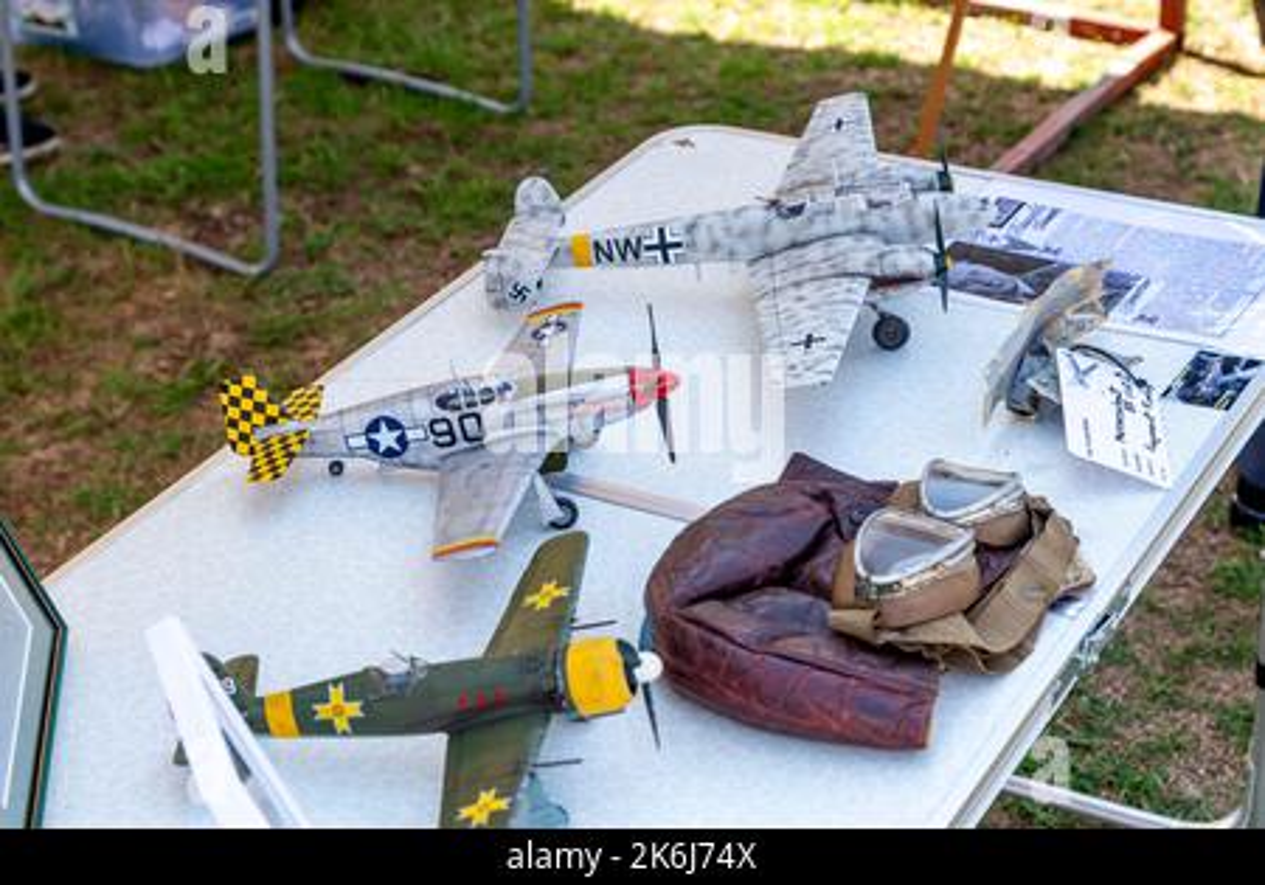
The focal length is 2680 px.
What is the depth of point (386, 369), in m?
1.92
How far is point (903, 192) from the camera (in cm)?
198.7
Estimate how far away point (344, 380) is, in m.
1.91
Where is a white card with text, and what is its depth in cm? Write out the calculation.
Position in the image: (1114, 417)
Edges: (1061, 349), (1168, 487)
Size in the image = sqrt((1168 - 1061)^2 + (487 - 349)^2) = 175 px
Real size: about 11.6 cm
Distance from the camera = focal length * real size / size in the image = 2680 * 11.6 / 175 = 177.6 cm
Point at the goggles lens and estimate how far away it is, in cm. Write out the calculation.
Position in the image: (906, 546)
Edges: (858, 552), (974, 538)
Size in the image = sqrt((974 - 858)^2 + (552 - 538)^2) = 117 px
Real size: about 6.9 cm
Distance from the camera = focal length * real size / size in the image = 2680 * 6.9 / 117 = 158.1 cm
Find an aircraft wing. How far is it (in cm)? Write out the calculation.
Position in the image: (515, 737)
Edges: (482, 824), (563, 535)
Size in the image = sqrt((563 - 482)^2 + (824 - 535)^2) = 300 px
Real size: about 16.9 cm
Distance from the camera = focal length * real size / size in the image = 2680 * 16.9 / 300 = 151.0 cm
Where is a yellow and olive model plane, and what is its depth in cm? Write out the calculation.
Position in the image: (476, 695)
Edges: (178, 757), (656, 661)
Size in the image = sqrt((656 - 178)^2 + (757 - 661)^2) = 488 px
Real size: about 27.4 cm
Distance from the camera = focal length * real size / size in the image = 2680 * 27.4 / 488 = 150.5 cm
